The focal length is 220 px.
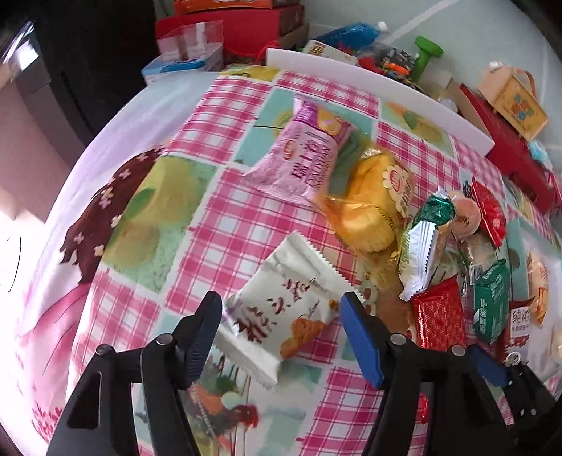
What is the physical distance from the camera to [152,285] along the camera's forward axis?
5.53 inches

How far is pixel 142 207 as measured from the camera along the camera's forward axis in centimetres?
16.4

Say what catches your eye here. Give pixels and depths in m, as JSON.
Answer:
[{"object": "table", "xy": [222, 214], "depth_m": 0.166}, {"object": "yellow cake packet", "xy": [375, 203], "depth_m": 0.121}, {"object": "pink packet", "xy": [302, 152], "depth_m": 0.155}, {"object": "white packet", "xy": [280, 308], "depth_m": 0.123}]

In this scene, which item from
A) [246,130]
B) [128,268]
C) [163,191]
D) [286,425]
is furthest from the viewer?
[246,130]

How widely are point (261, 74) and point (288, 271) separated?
0.775 ft

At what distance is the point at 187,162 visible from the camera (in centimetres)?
18.1

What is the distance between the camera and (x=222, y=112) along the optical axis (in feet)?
0.662

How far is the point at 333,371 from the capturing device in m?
0.124

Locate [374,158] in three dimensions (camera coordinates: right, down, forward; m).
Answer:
(0.070, -0.053, 0.152)

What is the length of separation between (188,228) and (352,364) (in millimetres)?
155

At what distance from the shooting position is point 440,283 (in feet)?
0.472

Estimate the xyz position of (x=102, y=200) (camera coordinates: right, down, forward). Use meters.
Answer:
(-0.167, -0.028, 0.159)

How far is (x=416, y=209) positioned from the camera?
0.605 ft

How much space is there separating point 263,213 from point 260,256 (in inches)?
1.33

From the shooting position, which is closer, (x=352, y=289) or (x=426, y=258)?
(x=426, y=258)

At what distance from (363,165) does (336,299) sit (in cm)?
10.1

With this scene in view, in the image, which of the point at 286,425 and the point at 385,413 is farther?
the point at 286,425

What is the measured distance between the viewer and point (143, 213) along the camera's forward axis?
0.162 m
